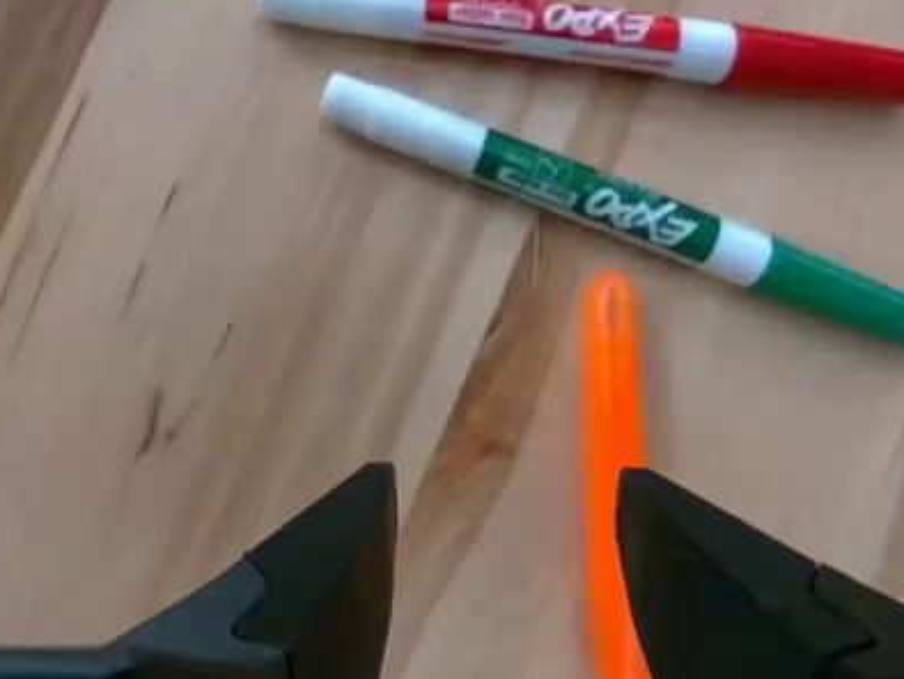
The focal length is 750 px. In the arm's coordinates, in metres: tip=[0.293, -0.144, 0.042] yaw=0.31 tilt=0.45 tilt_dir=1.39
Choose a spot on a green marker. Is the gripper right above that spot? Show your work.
Green marker: pixel (641, 212)
Spot straight below the gripper: (462, 481)
Error right in the picture ≈ 0.031 m
Error up in the picture ≈ 0.052 m
Picture right, in the arm's axes = (cos(yaw), sin(yaw)) = (cos(0.31), sin(0.31)) = (0.952, 0.305)
Picture up, in the arm's axes = (-sin(yaw), cos(yaw)) = (-0.305, 0.952)
Move = error right × picture right + error up × picture up = 0.031 × (0.952, 0.305) + 0.052 × (-0.305, 0.952) = (0.014, 0.059) m
Goal = tip + move = (0.293, -0.144) + (0.014, 0.059) = (0.307, -0.085) m
Length of the move = √(0.014² + 0.059²) = 0.061 m
Lined up (within 0.02 m)? 0.061 ≥ 0.02, so no
